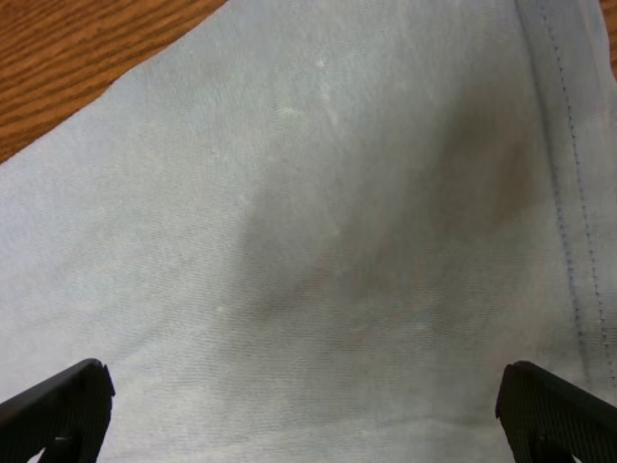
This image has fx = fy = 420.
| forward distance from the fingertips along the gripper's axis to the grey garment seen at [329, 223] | 2.4 in |
